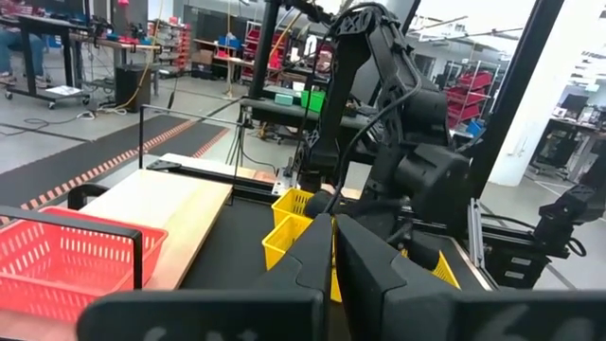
How much farther into the scene does the point at (569, 116) lie than the point at (10, 113) in feet?
The point at (569, 116) sits 2.3 feet further back.
Is it the point at (69, 293) or the point at (37, 95) that's farther from the camera?
The point at (37, 95) is the farther one.
Give me the depth of the point at (151, 266). [feet]
Close to 1.2 feet.
I want to know how far the point at (482, 38) is from the camera. [feet]
About 12.4 feet from the camera.
More than 17 feet between the camera and the point at (69, 36)? (yes/no)
no
